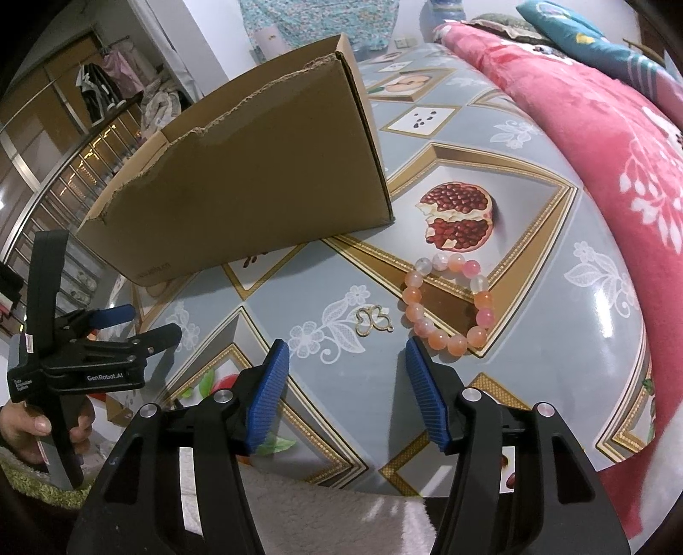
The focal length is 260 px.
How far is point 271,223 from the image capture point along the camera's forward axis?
6.49 inches

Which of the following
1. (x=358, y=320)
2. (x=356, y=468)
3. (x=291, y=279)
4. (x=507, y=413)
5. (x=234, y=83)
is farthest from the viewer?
(x=234, y=83)

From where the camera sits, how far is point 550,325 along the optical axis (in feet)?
0.311

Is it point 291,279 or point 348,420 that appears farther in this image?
point 291,279

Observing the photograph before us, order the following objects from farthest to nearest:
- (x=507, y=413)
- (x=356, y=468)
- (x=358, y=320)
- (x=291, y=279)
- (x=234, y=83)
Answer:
(x=234, y=83), (x=291, y=279), (x=358, y=320), (x=356, y=468), (x=507, y=413)

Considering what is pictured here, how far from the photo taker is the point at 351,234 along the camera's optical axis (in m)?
0.176

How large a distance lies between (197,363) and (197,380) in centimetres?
1.3

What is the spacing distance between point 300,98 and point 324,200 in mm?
65

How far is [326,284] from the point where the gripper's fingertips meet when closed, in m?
0.049

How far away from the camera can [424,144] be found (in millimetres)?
201

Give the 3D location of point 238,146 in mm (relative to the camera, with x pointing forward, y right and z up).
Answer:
(113, -56, 69)

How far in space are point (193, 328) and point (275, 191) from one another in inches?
4.99

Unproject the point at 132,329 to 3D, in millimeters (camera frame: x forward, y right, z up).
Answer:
(215, -241, -54)

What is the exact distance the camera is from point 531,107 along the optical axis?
18.7 centimetres

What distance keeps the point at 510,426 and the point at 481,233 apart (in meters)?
0.109

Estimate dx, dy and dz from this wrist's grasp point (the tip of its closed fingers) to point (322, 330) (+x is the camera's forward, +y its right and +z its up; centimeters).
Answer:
(1.6, -1.6, 0.9)

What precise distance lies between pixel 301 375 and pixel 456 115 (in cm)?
25.9

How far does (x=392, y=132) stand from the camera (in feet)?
0.756

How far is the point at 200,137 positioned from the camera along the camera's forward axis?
0.104 meters

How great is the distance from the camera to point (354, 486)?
0.097 metres

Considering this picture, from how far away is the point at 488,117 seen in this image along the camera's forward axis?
18.2 cm

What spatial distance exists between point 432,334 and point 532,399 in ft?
0.193

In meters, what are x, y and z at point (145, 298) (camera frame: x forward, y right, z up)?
(0.231, -0.230, -0.020)

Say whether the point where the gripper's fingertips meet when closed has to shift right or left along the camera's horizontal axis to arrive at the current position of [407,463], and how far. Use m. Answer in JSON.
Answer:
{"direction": "right", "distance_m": 0.025}

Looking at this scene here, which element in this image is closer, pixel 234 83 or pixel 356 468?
pixel 356 468

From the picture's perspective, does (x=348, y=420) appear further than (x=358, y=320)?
No

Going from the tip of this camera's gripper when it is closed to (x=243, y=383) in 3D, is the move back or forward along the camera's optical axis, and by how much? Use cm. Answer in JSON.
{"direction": "back", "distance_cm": 4.4}
